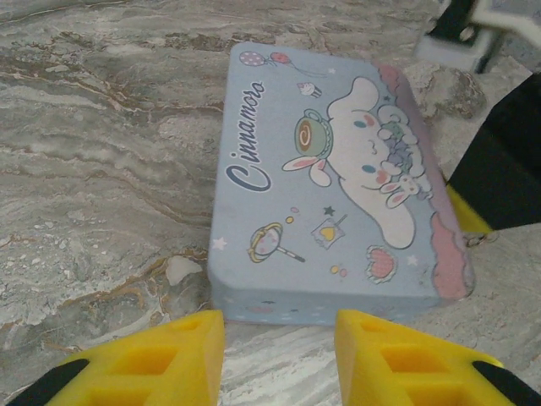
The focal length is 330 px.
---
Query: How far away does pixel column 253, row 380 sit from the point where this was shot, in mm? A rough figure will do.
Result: Roughly 187 mm.
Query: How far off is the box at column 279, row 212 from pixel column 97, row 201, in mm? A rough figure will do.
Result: Just about 135 mm.
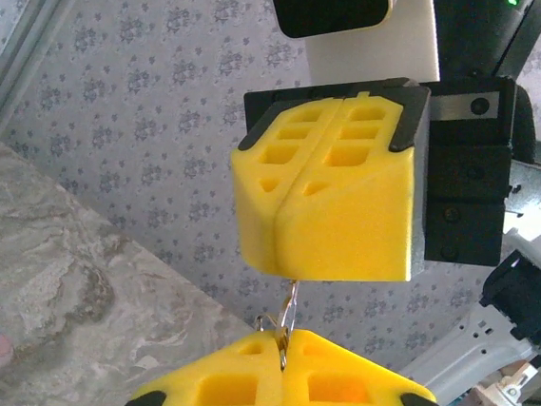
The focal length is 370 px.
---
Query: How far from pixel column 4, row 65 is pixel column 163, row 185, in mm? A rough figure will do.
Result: About 343 mm, straight-line.
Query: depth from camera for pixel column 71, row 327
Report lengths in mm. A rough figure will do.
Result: About 449 mm.
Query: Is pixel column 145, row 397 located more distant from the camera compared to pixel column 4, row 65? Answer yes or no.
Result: no
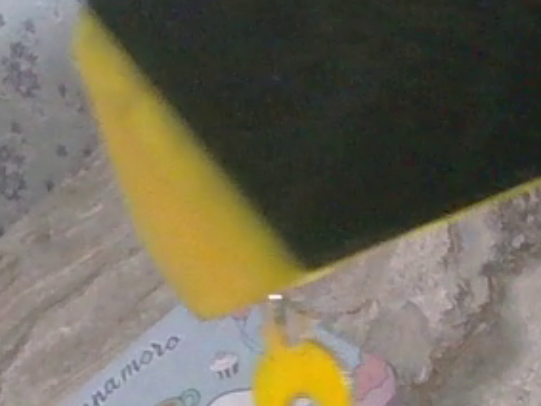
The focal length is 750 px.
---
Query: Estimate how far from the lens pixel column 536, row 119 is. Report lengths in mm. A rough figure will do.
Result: 52 mm from the camera.
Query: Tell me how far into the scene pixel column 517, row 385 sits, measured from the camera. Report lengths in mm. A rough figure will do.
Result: 395 mm or so.
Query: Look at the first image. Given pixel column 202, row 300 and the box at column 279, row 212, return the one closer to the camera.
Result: Looks like the box at column 279, row 212.
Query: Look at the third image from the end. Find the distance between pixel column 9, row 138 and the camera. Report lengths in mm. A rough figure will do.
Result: About 229 mm.
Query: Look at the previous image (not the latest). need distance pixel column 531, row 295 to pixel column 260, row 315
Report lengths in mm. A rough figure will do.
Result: Roughly 509 mm in a straight line.
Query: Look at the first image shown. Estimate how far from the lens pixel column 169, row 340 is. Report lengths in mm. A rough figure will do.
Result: Its depth is about 72 mm.
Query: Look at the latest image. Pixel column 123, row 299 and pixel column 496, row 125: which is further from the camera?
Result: pixel column 123, row 299
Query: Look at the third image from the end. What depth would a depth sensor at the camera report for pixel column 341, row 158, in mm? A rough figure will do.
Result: Estimated at 185 mm.
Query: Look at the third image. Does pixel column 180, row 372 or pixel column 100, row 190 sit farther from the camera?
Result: Pixel column 100, row 190.
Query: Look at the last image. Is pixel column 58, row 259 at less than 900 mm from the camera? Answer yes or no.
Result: yes
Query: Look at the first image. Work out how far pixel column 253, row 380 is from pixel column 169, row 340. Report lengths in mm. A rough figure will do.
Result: My estimate is 135 mm.
